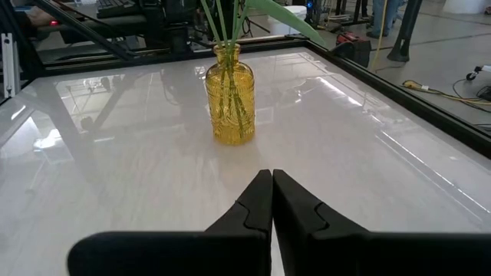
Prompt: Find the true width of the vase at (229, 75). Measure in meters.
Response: Close to 0.061 meters.

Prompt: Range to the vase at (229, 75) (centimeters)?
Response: Roughly 30.8 centimeters from the viewpoint.

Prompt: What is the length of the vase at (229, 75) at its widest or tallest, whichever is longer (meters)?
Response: Estimated 0.125 meters.

